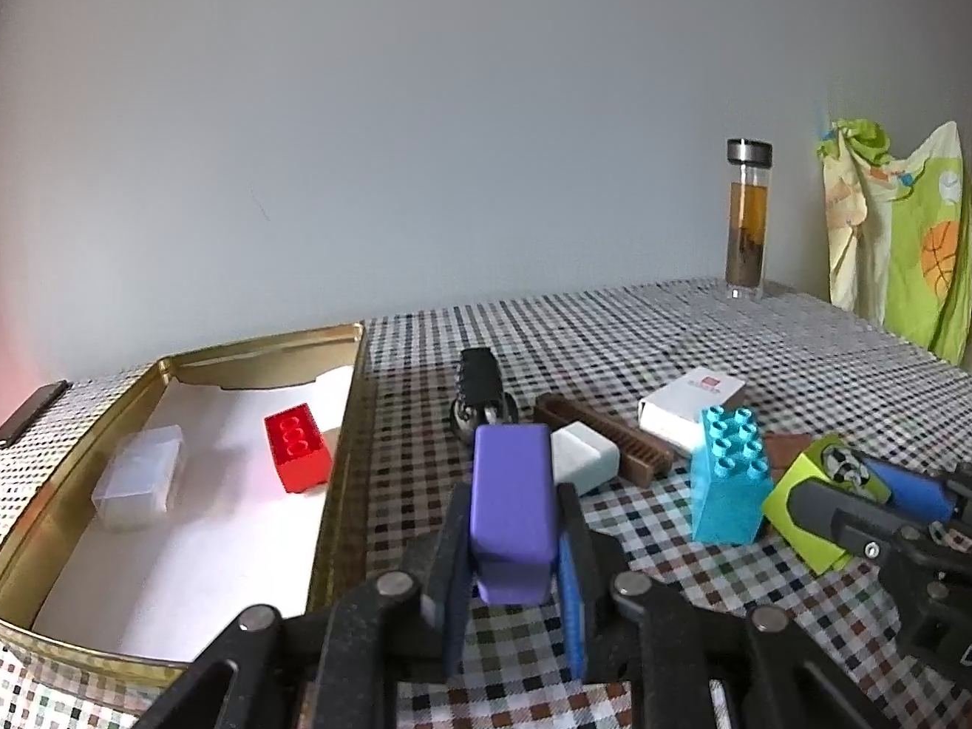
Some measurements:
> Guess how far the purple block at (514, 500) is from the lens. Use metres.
The depth is 0.099 metres.
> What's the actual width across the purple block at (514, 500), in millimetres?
19 millimetres, roughly.
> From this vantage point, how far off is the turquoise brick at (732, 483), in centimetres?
About 17.0 centimetres.
